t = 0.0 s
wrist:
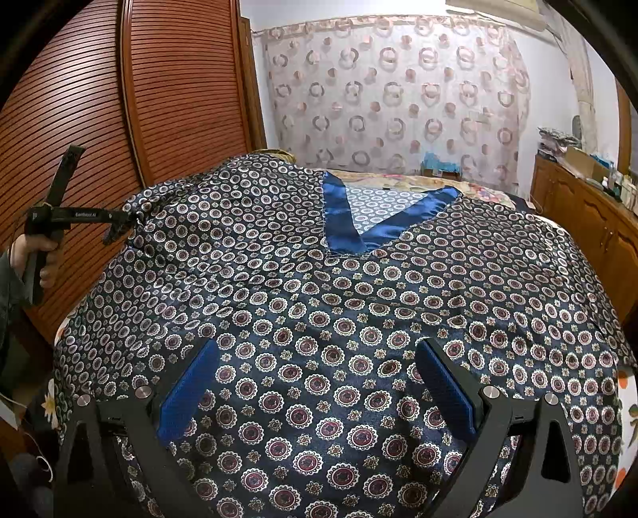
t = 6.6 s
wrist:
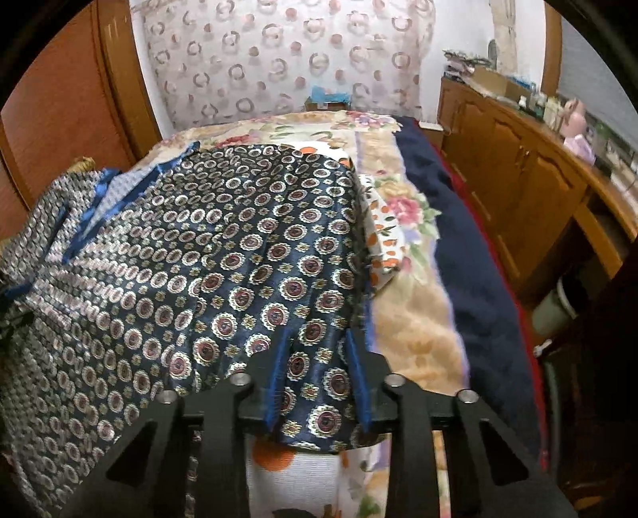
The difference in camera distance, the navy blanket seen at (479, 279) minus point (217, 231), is 0.23 m.
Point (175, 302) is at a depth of 0.14 m.
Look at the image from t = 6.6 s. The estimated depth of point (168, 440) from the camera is 0.05 m.
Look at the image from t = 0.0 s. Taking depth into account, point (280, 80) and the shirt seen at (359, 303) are 2.41 m apart.
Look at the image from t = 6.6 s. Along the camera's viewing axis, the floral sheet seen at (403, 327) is 0.38 m out.
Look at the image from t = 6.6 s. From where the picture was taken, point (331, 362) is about 0.11 m away.
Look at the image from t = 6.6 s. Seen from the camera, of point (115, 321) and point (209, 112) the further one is point (209, 112).
